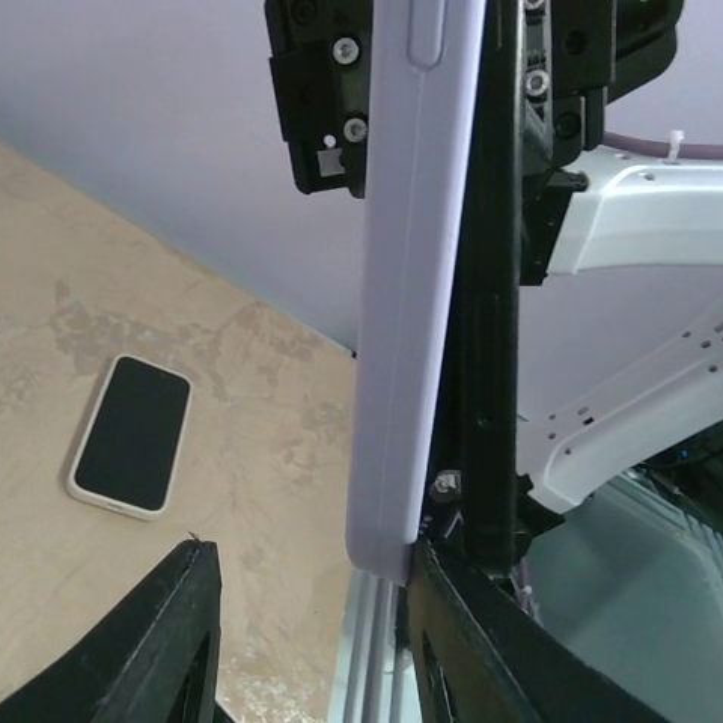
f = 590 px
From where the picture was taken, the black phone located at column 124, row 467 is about 448 mm away.
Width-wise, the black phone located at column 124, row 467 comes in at 73 mm.
